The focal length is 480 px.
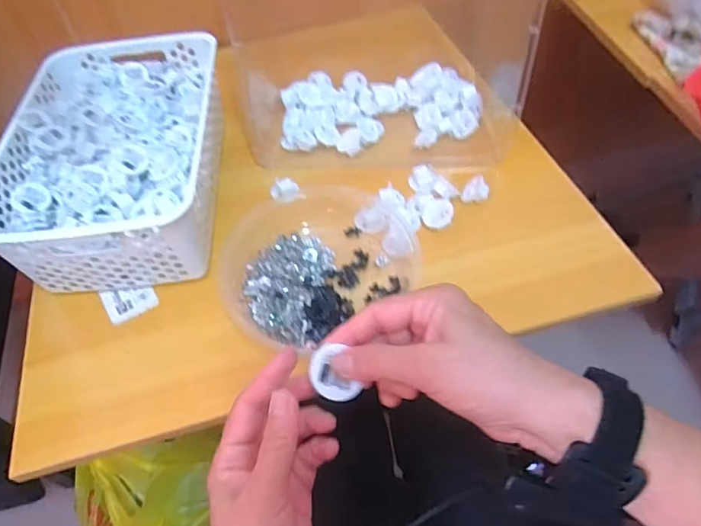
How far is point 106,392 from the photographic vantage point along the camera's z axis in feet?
1.41

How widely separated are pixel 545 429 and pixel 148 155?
39.9cm

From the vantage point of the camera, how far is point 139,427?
43.2 centimetres

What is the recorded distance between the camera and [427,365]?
0.842ft

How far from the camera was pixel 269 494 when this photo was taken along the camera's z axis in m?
0.25

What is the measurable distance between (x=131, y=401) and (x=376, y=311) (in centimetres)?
27.5

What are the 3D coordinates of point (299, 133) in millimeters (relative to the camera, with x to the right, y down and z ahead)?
(-64, -161, 595)

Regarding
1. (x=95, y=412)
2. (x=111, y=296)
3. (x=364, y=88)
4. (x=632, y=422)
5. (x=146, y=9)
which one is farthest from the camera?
(x=146, y=9)

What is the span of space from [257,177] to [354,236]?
0.497ft

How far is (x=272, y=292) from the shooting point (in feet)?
1.53

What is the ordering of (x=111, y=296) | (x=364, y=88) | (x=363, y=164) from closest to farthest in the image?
(x=111, y=296) → (x=363, y=164) → (x=364, y=88)

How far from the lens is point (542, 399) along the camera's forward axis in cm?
24.2

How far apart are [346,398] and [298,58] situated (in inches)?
22.15

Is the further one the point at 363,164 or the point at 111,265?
the point at 363,164

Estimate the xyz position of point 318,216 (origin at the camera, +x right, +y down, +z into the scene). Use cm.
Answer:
(-3.6, -5.1, 52.8)

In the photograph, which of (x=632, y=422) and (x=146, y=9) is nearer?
(x=632, y=422)

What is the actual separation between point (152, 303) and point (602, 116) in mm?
963

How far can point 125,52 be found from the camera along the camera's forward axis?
576 millimetres

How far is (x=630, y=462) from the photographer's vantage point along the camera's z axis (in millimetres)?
238

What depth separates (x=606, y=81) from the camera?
988 millimetres

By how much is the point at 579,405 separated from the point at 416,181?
14.10 inches

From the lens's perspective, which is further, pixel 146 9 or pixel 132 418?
pixel 146 9

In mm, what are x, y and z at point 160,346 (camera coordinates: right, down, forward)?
(-185, 81, 458)
